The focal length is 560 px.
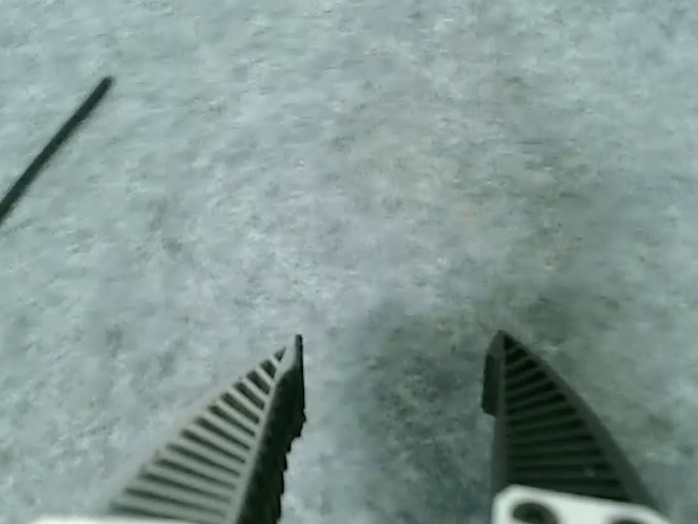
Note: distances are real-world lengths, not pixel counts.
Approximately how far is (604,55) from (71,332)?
208mm

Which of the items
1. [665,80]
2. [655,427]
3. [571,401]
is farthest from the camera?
[665,80]

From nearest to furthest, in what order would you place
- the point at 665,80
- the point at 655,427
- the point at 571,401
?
the point at 571,401 → the point at 655,427 → the point at 665,80

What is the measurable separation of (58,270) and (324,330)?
0.326 feet

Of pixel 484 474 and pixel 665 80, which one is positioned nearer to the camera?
pixel 484 474

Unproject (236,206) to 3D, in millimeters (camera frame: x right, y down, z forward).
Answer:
(-40, -20, 198)

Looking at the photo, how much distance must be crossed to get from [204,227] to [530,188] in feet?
0.368

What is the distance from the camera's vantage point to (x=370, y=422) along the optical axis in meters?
0.164

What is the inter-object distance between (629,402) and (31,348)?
0.188m

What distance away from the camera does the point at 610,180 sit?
17.9 cm

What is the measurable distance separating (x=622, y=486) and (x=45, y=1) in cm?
29.3

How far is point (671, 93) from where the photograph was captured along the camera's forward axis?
187 millimetres

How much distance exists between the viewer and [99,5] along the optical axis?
249 mm

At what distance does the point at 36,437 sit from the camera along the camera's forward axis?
0.180m

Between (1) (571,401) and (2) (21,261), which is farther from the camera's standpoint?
(2) (21,261)

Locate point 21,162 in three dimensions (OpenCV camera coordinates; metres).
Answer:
(-0.128, -0.039, 0.222)

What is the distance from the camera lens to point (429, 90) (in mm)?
204

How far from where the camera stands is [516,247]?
0.577ft

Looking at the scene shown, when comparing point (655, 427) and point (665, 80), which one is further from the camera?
point (665, 80)

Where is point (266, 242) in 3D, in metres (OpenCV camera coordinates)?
(-0.028, -0.007, 0.191)

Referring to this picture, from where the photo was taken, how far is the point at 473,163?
0.189m

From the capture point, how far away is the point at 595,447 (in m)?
0.088

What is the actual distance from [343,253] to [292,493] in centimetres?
7.4
